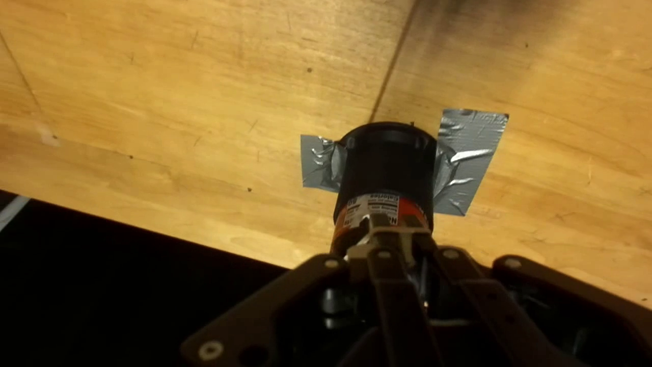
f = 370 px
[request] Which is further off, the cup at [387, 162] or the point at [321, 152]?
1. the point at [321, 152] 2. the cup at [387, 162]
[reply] 1.
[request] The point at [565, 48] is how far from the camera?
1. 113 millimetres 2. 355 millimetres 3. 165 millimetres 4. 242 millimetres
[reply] 4.
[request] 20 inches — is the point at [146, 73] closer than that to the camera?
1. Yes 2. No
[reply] 1.
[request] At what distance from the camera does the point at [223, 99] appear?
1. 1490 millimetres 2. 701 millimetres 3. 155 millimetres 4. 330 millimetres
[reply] 4.
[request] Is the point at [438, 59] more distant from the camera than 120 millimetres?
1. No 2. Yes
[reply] 2.
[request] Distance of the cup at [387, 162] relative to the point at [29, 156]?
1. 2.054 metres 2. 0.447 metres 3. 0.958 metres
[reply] 2.
